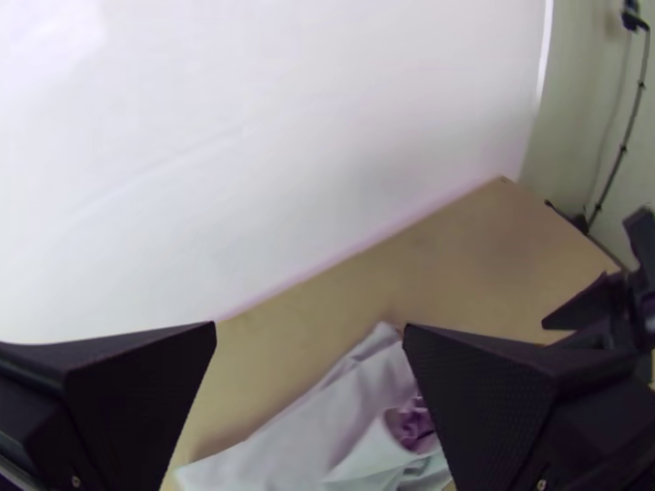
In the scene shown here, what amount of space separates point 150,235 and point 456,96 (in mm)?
501

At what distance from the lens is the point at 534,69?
55.4 centimetres

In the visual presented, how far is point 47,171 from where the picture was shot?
0.201 metres

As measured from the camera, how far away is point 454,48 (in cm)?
38.9

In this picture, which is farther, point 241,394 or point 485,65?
point 485,65

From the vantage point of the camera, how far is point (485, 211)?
1.806ft

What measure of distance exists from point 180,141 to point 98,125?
0.087m

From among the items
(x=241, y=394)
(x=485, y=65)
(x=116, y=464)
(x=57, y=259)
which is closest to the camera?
(x=116, y=464)

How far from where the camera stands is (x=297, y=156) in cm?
36.5

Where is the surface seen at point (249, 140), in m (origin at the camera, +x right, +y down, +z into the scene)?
(-0.083, -0.114, 0.319)

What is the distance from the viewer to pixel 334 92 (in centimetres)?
33.7

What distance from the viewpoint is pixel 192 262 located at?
1.203ft

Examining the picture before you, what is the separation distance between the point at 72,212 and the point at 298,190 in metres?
0.273

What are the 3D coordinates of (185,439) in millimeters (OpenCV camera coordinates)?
(-174, 243, 307)

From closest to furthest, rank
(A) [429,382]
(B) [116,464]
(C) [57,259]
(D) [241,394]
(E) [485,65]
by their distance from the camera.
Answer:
(B) [116,464] → (A) [429,382] → (C) [57,259] → (D) [241,394] → (E) [485,65]

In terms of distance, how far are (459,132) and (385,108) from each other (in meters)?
0.205

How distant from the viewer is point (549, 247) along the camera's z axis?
47.4 centimetres

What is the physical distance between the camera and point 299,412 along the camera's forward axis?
0.310 metres

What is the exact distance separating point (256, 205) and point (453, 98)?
368mm

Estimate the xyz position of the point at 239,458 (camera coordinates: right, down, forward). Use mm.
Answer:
(-93, 234, 276)

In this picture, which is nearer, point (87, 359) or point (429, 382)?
point (87, 359)

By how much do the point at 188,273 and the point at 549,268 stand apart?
22.22 inches

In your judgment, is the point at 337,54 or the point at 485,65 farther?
the point at 485,65
